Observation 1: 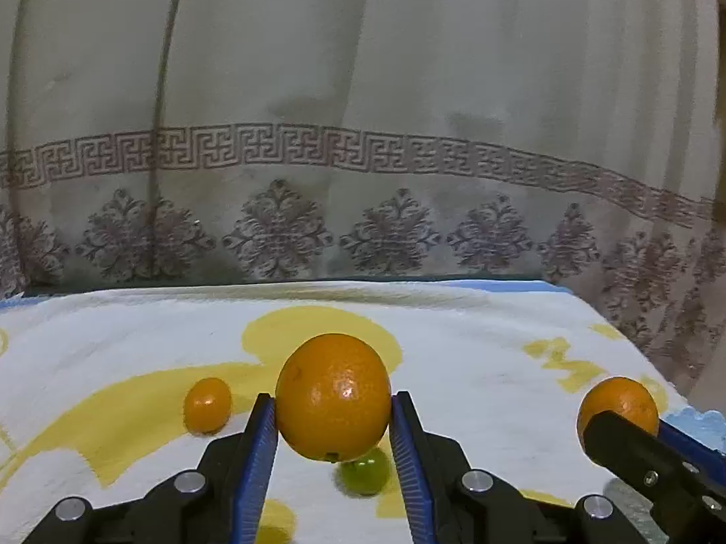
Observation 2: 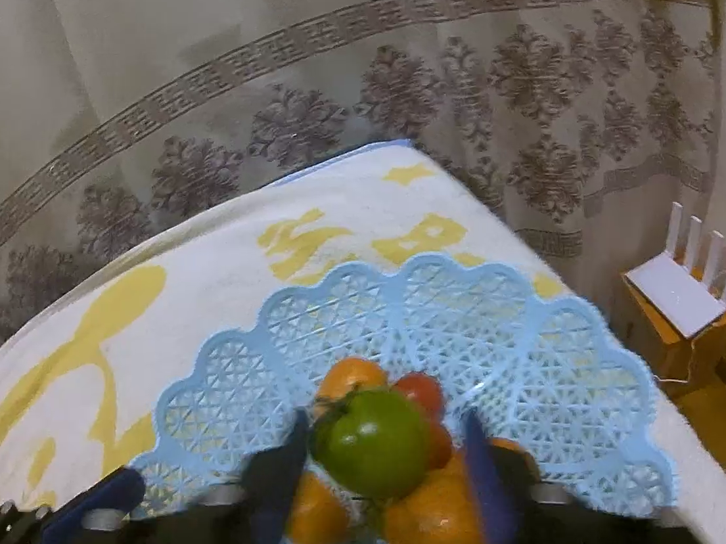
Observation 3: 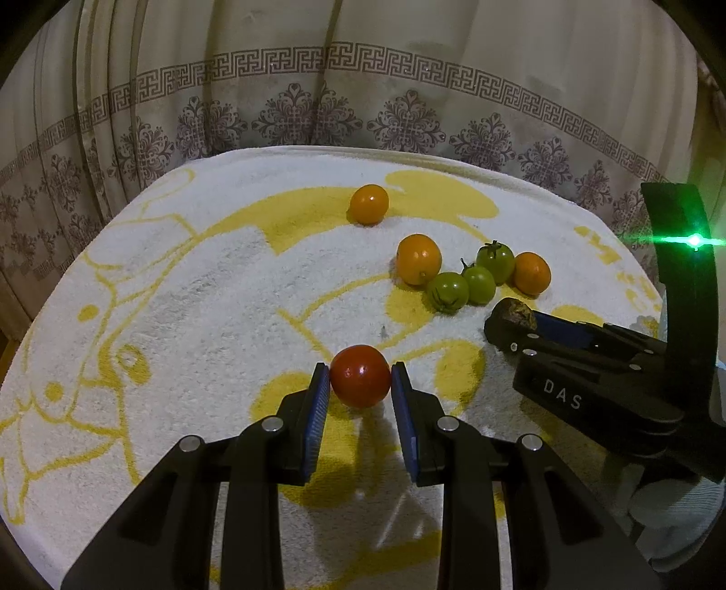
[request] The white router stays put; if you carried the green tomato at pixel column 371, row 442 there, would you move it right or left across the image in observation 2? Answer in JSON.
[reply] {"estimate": "right"}
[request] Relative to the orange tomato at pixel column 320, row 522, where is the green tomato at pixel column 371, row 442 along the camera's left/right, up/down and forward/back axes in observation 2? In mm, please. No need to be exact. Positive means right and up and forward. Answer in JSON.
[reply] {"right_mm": 21, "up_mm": 46, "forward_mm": -37}
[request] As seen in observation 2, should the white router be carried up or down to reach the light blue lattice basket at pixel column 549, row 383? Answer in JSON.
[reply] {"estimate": "down"}
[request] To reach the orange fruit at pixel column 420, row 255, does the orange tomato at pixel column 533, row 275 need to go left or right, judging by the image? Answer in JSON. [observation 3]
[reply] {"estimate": "left"}
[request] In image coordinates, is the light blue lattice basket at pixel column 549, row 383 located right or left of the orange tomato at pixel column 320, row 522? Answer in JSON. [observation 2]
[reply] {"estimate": "right"}
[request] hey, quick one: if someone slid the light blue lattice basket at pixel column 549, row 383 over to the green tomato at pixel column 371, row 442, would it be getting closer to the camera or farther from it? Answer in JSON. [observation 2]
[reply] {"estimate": "closer"}
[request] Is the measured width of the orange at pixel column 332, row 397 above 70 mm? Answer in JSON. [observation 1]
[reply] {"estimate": false}
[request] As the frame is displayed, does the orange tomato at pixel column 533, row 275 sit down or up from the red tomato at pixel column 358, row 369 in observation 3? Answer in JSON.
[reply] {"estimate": "up"}
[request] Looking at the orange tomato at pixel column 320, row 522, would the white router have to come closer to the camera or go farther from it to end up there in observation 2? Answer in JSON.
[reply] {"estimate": "closer"}
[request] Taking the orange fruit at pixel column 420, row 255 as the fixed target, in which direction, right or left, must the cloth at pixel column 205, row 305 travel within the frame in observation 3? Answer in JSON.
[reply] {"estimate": "right"}
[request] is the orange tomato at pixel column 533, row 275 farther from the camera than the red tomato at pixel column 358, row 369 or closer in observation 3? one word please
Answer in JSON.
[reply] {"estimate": "farther"}
